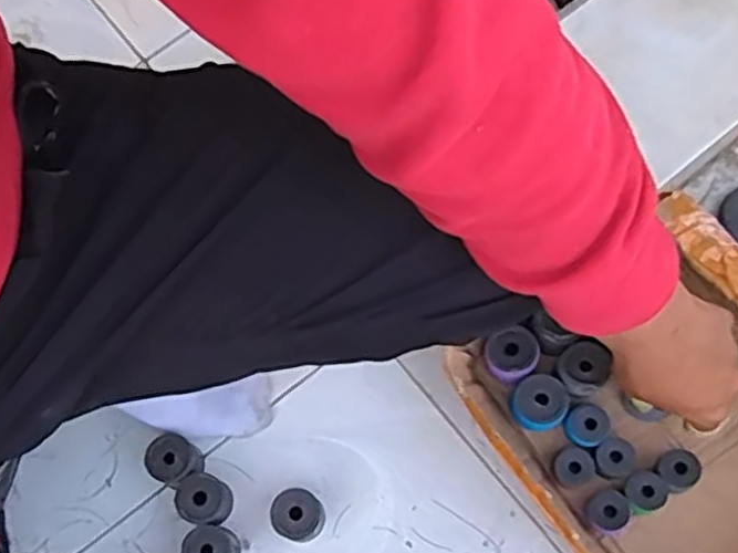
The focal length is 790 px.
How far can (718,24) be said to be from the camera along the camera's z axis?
83.1cm

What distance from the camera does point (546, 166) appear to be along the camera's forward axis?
369mm

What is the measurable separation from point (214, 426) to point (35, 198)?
0.34 metres

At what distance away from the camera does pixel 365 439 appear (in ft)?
2.41

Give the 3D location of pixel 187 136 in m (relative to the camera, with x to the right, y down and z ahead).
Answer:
(-0.113, -0.086, 0.492)

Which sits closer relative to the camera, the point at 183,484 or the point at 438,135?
the point at 438,135

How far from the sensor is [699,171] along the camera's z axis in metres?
0.84

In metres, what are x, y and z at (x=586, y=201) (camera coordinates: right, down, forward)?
(0.104, -0.035, 0.389)

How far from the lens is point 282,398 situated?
2.459 feet

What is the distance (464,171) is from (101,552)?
0.53 meters

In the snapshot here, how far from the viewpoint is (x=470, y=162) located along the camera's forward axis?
1.196ft

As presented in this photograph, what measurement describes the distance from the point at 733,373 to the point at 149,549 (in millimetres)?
507

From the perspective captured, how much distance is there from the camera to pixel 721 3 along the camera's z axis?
84.8 cm

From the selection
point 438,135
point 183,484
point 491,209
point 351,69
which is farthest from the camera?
point 183,484

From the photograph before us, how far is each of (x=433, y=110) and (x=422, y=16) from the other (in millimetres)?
41

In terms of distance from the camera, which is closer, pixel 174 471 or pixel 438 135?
pixel 438 135

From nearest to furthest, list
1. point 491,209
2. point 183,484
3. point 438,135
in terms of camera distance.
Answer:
point 438,135
point 491,209
point 183,484

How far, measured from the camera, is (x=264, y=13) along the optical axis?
27.7 cm

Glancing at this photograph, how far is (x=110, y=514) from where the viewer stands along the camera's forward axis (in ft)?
2.34

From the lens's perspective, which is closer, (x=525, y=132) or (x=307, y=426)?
(x=525, y=132)

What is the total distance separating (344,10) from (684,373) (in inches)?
14.23

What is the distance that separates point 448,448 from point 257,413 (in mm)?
181

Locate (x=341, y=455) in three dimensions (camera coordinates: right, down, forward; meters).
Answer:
(-0.027, 0.167, 0.729)
